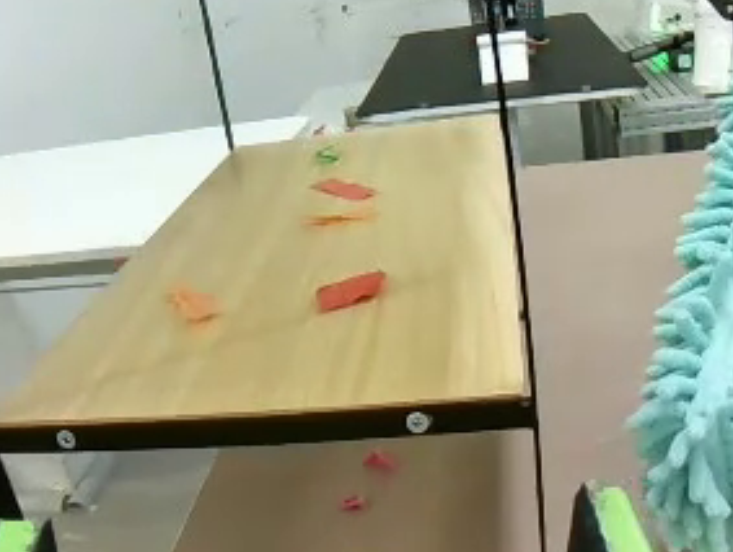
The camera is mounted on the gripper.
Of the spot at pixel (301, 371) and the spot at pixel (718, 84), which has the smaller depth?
the spot at pixel (301, 371)

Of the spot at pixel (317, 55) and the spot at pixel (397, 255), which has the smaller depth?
the spot at pixel (397, 255)

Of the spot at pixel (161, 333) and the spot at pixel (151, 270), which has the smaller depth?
the spot at pixel (161, 333)

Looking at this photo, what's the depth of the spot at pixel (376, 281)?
40.5 cm

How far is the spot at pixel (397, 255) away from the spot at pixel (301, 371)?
11.0 cm

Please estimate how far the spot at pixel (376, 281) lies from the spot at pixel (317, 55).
314.0 cm

